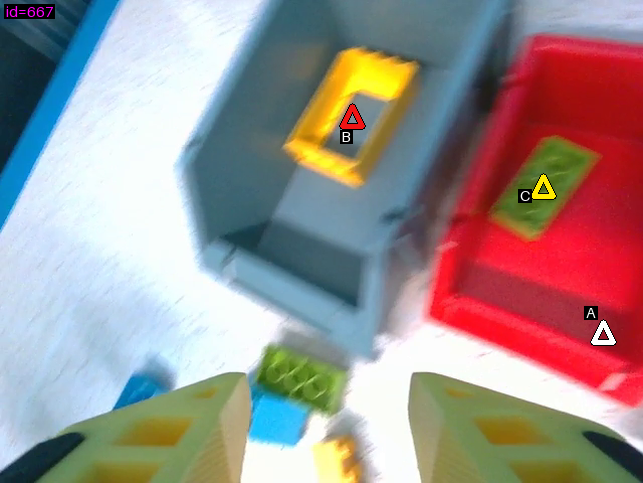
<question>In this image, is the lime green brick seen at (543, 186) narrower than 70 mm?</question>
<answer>yep</answer>
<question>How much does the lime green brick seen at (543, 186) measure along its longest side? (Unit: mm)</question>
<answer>68 mm</answer>
